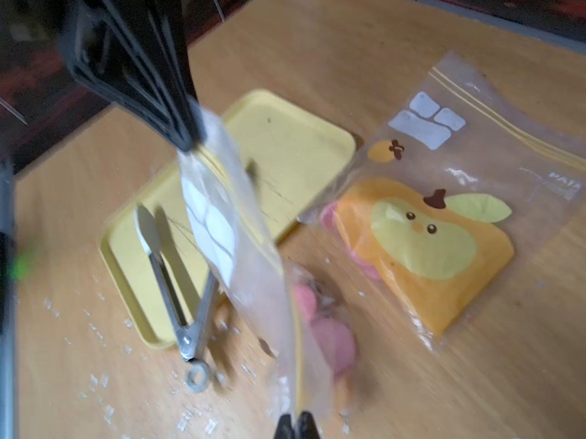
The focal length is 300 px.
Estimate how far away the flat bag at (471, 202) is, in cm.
26.0
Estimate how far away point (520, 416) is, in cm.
19.7
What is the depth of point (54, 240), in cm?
46.4
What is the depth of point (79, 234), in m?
0.449
